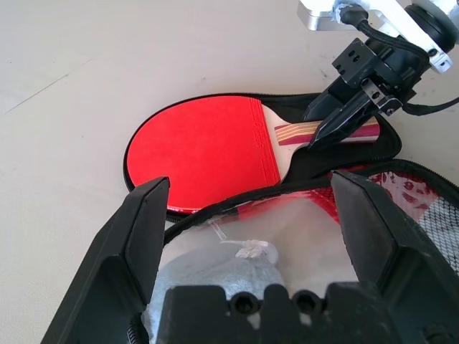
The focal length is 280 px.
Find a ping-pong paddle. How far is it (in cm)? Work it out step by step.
Location: (222, 147)
Edges: (126, 178), (288, 123)
Apparent size = √((288 - 126)² + (178 - 123)²) = 171 px
Actual size ≈ 18.0 cm
Depth = focal length · actual size / apparent size = 280 · 18.0 / 171 = 29.5 cm
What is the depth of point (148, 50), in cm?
48.2
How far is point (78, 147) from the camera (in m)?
0.335
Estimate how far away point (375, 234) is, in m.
0.084
